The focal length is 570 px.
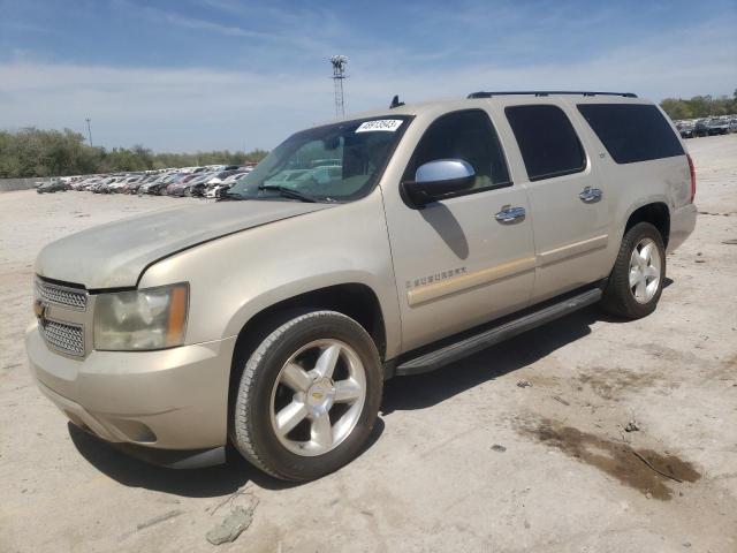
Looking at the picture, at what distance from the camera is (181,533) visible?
243 cm

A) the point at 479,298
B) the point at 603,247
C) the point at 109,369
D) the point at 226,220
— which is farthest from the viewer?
the point at 603,247

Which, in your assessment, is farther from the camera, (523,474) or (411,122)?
(411,122)

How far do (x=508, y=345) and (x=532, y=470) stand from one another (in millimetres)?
1805

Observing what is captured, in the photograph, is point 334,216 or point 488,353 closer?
point 334,216

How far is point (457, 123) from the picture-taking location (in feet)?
11.2

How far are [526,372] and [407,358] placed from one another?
3.66 ft

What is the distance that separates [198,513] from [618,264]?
351cm

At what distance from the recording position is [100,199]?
38188 mm

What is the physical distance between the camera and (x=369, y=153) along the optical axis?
3.24 m

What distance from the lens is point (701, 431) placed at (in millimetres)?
2977

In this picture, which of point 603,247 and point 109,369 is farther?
point 603,247

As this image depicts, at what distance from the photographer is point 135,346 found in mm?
2311

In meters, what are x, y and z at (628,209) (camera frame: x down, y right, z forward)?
(-0.52, 2.00, 4.35)

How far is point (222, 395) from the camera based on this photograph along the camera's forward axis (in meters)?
2.40

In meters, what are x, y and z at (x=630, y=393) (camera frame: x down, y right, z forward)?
(0.72, 1.62, 3.49)

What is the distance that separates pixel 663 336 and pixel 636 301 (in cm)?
39

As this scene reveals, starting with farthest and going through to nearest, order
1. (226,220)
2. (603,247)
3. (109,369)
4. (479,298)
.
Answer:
(603,247)
(479,298)
(226,220)
(109,369)

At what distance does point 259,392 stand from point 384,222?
107 cm

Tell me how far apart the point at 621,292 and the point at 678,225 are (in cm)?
103

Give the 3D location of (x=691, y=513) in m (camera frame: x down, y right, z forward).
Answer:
(0.98, 1.34, 2.35)

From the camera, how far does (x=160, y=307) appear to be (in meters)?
2.29

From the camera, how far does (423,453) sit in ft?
9.59
